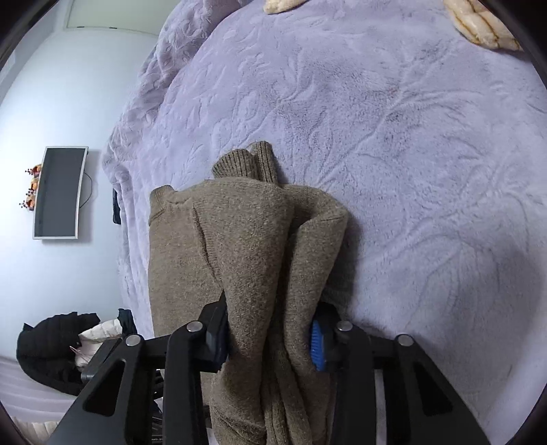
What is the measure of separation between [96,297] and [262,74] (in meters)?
1.701

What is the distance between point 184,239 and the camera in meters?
0.162

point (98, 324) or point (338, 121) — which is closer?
point (338, 121)

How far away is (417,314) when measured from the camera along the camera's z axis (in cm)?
6.5

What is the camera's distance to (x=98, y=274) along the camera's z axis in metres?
1.158

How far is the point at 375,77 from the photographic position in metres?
0.074

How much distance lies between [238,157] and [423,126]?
103 millimetres

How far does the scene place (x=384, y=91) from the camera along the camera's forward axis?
72 mm

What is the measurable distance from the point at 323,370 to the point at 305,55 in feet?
0.588

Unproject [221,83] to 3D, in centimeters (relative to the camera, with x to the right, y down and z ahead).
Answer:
(-5.0, -16.1, 18.1)

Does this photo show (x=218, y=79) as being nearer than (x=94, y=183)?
Yes

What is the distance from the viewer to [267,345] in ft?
0.294

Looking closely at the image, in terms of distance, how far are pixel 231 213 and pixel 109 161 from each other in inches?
27.23

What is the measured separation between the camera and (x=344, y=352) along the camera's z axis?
6.4cm

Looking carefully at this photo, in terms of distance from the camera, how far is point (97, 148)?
116.4cm

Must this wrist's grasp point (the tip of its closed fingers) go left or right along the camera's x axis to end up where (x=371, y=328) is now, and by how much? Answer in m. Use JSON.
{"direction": "right", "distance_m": 0.046}

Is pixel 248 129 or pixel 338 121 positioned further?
pixel 248 129

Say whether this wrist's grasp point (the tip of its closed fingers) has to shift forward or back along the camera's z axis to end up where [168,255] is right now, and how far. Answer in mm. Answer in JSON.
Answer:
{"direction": "forward", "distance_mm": 48}

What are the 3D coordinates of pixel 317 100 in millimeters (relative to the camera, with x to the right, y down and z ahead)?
(28, -75, 101)

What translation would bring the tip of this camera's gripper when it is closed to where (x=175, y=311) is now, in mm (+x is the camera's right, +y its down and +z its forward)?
(-83, 33, 37)

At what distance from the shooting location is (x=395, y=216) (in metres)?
0.074

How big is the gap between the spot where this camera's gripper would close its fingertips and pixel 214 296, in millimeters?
40

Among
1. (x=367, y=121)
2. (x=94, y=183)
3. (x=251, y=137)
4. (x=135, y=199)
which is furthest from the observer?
(x=94, y=183)

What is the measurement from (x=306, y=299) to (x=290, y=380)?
45mm

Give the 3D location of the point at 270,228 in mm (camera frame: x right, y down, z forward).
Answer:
(1, -2, 85)

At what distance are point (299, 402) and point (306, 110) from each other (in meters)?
0.161

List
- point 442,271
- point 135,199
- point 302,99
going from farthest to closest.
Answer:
point 135,199 > point 302,99 > point 442,271
